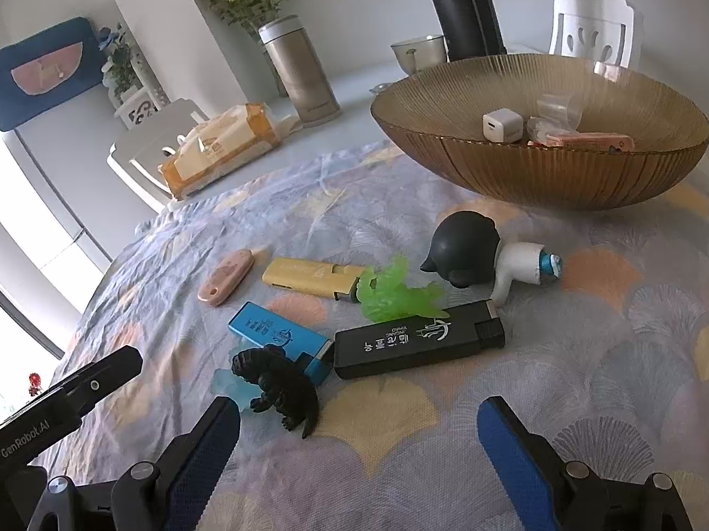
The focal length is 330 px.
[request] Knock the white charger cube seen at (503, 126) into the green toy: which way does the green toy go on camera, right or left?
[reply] left
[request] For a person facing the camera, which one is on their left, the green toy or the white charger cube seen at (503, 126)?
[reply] the white charger cube
